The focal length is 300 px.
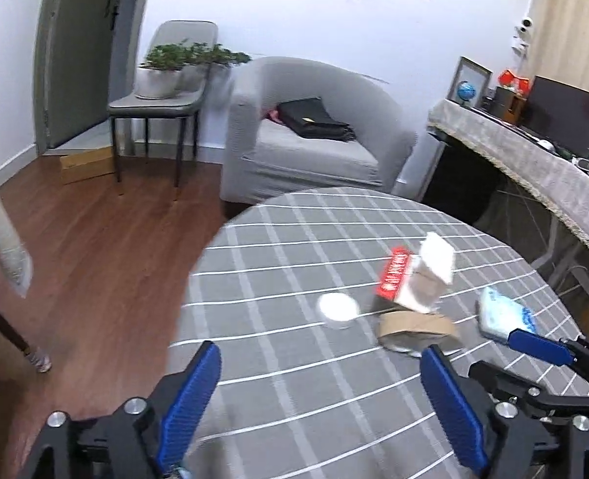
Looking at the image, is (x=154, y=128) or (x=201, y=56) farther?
(x=154, y=128)

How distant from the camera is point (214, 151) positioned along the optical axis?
1649 mm

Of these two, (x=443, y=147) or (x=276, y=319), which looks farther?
(x=443, y=147)

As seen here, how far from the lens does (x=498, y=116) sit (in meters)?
1.346

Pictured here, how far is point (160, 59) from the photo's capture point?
98.3 centimetres

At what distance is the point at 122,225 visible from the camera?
1.086m

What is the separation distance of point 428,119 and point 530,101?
2.225ft

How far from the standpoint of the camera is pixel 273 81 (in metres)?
1.266

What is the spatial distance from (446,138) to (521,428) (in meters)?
1.668

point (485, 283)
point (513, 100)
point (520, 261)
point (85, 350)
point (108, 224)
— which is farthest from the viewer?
point (513, 100)

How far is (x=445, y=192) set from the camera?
4.981ft

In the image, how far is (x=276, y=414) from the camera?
0.153 meters

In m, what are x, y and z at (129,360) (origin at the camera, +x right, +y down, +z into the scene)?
(-0.438, 0.302, 0.651)

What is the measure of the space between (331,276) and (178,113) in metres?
1.116

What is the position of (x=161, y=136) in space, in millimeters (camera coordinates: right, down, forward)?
(-792, -620, 1584)

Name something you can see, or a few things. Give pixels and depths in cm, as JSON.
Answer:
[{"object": "white round lid", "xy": [338, 307], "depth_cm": 22.3}, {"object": "long cluttered desk", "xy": [565, 182], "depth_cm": 67.1}, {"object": "blue-and-white tissue pack", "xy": [504, 316], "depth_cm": 23.7}, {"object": "red label", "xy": [393, 274], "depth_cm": 24.1}, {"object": "grey armchair", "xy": [316, 157], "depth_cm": 106.8}, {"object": "grey checked cloth", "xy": [321, 431], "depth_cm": 14.8}]

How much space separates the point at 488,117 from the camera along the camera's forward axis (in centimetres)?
111.0

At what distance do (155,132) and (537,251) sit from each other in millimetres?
2192
